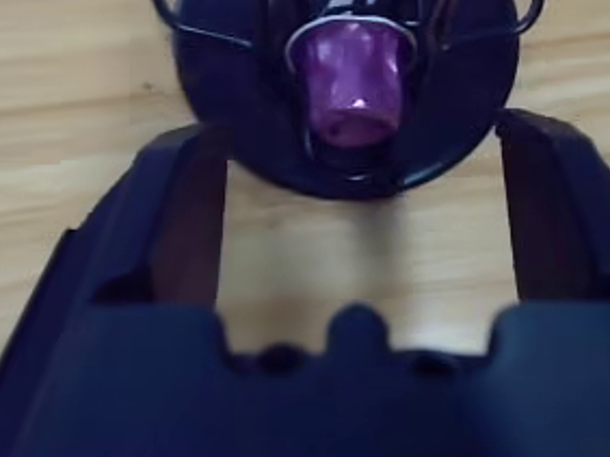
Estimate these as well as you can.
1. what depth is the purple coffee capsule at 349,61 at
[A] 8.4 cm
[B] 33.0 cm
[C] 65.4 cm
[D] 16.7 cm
[D]
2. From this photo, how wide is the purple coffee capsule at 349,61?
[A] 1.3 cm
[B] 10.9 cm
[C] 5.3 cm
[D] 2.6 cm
[D]
